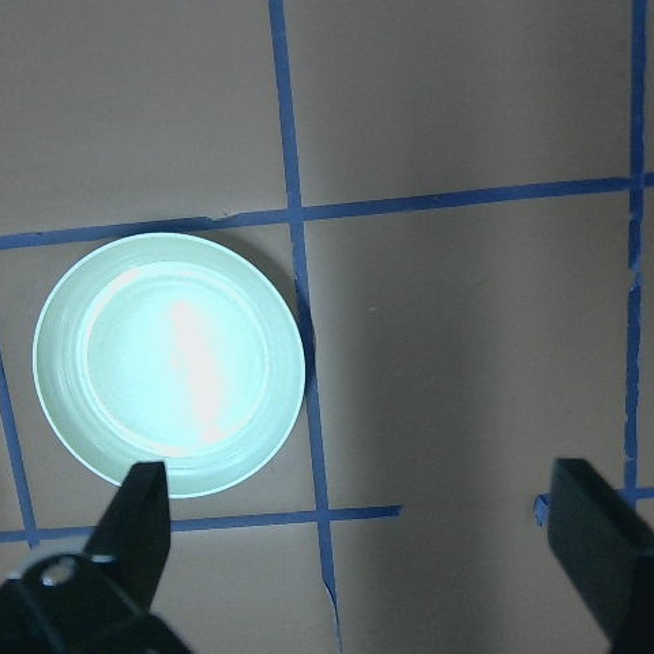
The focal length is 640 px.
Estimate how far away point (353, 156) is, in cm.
44.1
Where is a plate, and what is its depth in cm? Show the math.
Location: (169, 354)
Edge pixels: (36, 334), (303, 393)
Size in the image = sqrt((303 - 36)^2 + (393 - 334)^2) = 273 px
Real size: about 19.5 cm
Distance = focal length * real size / size in the image = 640 * 19.5 / 273 = 45.7 cm
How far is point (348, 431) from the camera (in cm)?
48.7
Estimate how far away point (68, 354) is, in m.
0.47
